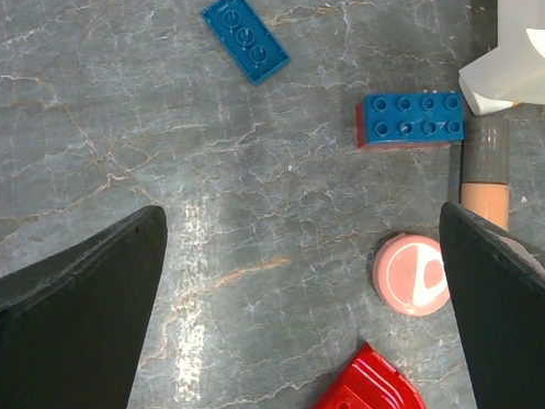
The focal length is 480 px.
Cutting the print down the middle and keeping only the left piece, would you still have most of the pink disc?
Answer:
no
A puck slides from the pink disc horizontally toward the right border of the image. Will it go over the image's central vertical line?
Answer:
no
